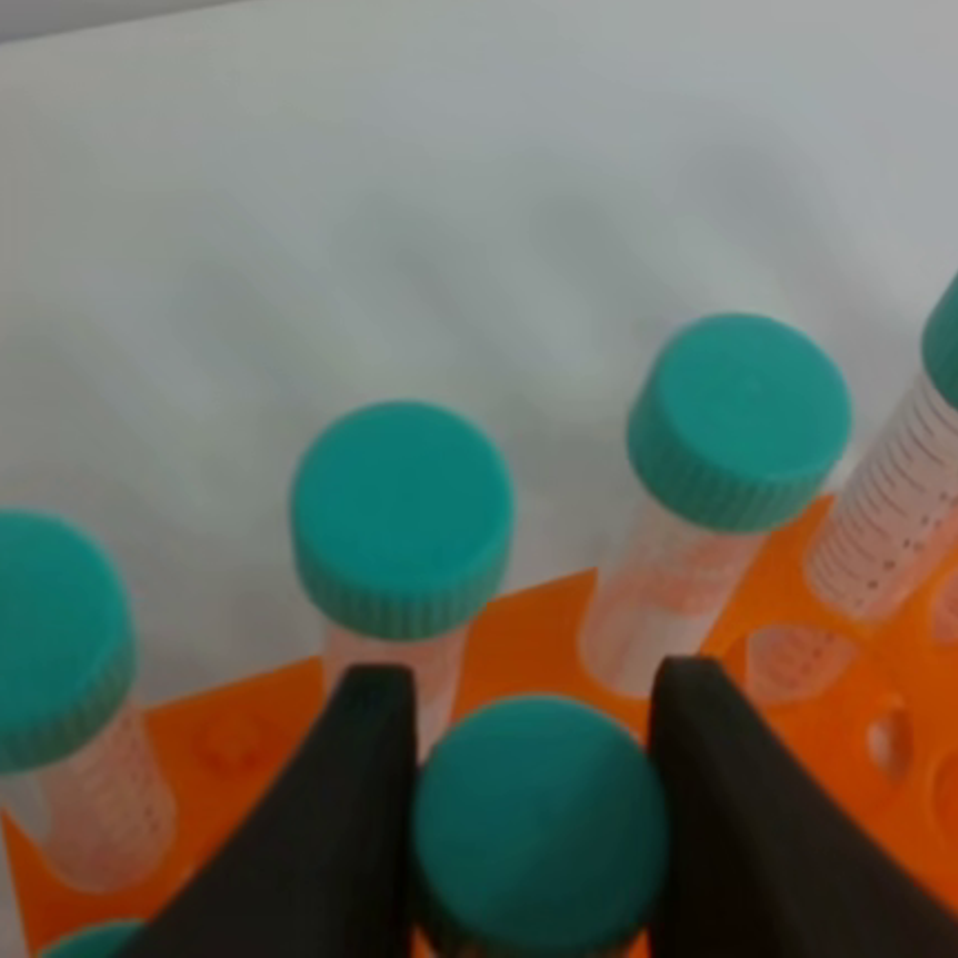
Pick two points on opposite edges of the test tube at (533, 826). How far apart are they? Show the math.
Physical span ≈ 1.9 cm
Endpoints: (414, 826), (665, 826)
Span in the image = 665 - 414 = 251 px
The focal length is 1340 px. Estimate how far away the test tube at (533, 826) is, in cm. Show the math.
Depth = focal length * physical span / span in the image = 1340 * 1.9 / 251 = 10.1 cm
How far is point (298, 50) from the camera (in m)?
0.332
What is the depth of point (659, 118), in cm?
33.4
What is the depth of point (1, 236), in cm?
29.4
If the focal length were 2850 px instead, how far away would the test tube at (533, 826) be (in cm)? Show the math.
Depth = focal length * physical span / span in the image = 2850 * 1.9 / 251 = 21.6 cm
